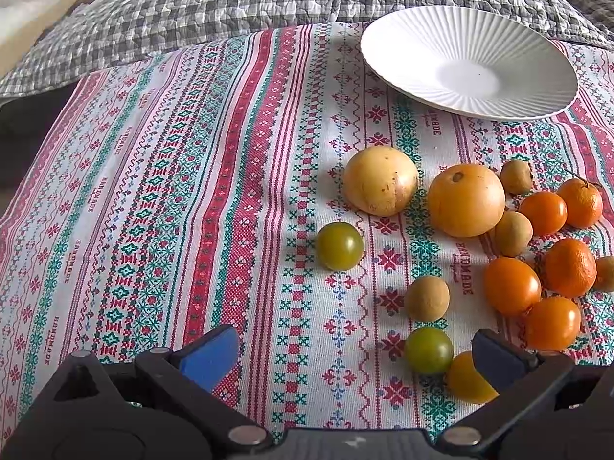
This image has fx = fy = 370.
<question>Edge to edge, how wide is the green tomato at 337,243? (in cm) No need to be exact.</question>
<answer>about 3 cm</answer>
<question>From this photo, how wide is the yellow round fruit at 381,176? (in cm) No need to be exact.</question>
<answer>about 5 cm</answer>
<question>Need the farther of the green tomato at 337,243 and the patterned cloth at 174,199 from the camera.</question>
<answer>the patterned cloth</answer>
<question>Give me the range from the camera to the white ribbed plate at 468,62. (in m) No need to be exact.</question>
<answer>about 0.34 m</answer>
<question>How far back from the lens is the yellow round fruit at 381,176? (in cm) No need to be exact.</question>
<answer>about 23 cm</answer>
